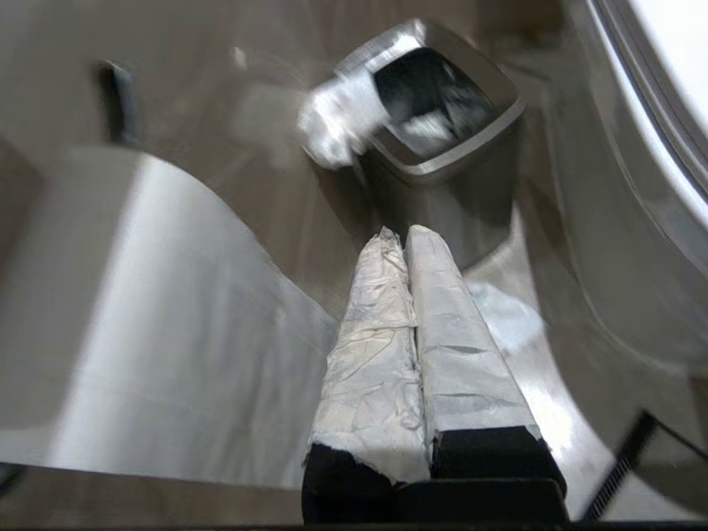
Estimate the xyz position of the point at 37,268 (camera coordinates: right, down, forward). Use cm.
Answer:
(-9.9, 0.1, 15.0)

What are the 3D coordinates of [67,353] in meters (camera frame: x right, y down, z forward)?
(-0.084, 0.026, 0.140)

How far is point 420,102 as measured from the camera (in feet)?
2.543

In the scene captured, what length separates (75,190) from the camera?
0.520ft

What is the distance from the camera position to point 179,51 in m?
0.414

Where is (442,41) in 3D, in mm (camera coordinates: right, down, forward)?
(131, -330, 707)

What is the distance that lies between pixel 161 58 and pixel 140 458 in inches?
13.67

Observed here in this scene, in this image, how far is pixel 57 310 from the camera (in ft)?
0.473

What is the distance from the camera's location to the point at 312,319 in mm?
297

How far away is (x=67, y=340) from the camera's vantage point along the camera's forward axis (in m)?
0.141

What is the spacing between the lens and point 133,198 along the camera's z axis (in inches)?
6.23

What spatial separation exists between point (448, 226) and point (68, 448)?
67.3cm

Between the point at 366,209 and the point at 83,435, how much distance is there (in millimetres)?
744

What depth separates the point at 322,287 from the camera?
27.35 inches

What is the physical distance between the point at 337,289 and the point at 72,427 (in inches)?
24.11

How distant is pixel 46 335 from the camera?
0.142 meters
